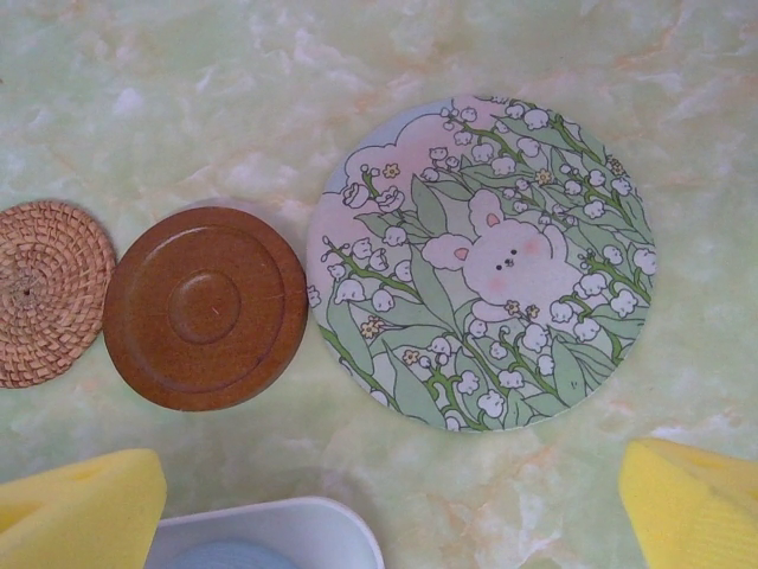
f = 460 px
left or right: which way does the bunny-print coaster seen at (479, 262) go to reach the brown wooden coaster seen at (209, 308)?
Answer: Left.
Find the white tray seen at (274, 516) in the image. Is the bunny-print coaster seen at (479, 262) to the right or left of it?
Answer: Right.
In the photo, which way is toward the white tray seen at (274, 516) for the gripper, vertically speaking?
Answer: Down.
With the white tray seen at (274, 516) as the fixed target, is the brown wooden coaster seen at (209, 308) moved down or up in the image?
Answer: Down.
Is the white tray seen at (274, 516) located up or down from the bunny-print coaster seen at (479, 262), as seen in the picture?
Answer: Down.
